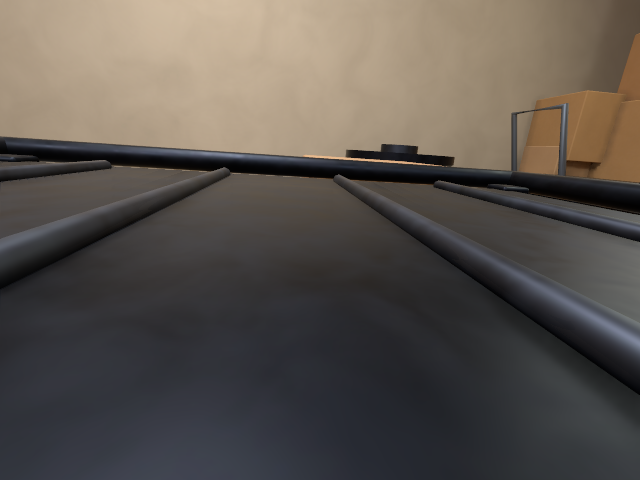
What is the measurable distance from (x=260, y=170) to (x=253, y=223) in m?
0.509

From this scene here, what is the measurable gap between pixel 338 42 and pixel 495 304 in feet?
8.013

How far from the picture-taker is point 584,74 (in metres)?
2.378

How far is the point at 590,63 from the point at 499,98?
75.5 cm

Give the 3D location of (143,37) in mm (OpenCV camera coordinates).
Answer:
(-1162, -1333, 2000)

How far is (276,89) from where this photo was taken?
2174 mm

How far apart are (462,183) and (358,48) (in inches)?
71.63

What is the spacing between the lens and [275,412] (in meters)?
0.075

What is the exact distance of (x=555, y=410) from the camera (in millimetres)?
82

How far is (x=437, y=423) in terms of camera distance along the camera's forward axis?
7.5 cm

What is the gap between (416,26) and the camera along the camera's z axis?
2155 mm

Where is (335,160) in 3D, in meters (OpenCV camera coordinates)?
(0.038, -0.197, 0.754)

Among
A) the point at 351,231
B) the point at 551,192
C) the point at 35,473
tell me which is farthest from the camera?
the point at 551,192

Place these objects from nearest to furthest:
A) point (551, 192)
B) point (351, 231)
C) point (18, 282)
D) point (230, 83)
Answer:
point (18, 282), point (351, 231), point (551, 192), point (230, 83)

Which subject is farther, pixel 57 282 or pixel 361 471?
pixel 57 282

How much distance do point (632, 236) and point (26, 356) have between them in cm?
43.9

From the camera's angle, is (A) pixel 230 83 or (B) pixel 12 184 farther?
(A) pixel 230 83

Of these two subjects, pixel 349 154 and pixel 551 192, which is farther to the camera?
pixel 349 154

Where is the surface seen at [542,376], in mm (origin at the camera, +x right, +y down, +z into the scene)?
(69, 43, 95)

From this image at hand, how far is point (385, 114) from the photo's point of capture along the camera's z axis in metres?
2.304

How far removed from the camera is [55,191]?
1.095ft

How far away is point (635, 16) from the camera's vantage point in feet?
7.528

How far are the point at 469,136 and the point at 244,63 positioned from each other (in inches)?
70.40
